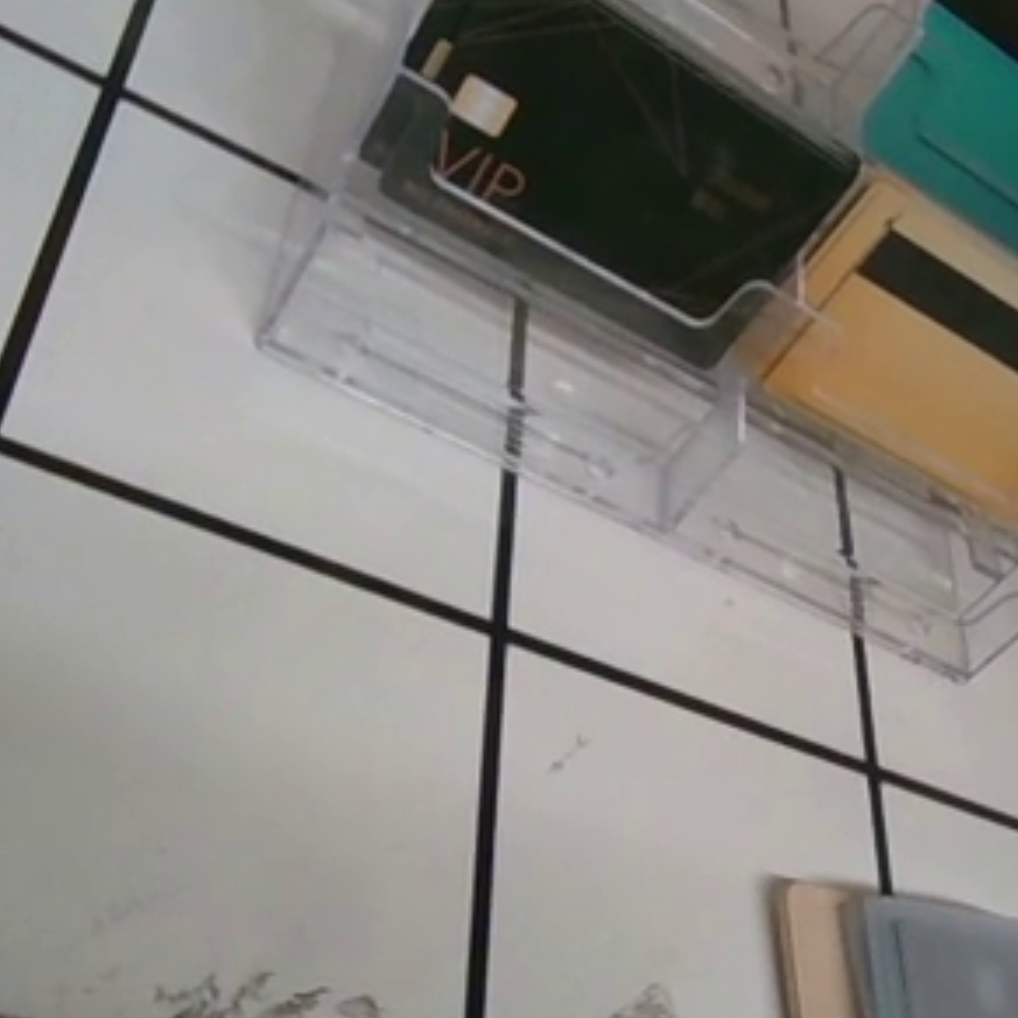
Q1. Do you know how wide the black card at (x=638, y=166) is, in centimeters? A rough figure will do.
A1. 5 cm

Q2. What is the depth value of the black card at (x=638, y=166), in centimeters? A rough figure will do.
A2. 28 cm

